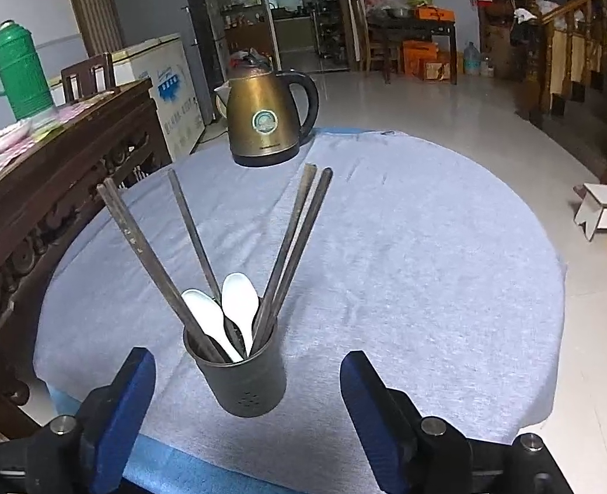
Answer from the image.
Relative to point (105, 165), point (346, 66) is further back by 144.2 inches.
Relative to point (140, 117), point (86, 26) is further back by 39.7 inches.
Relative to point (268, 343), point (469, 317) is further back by 4.8 inches.
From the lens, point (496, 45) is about 146.9 inches away.
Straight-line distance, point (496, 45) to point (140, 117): 188.2 inches.
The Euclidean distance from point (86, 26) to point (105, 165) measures 84.6 inches.
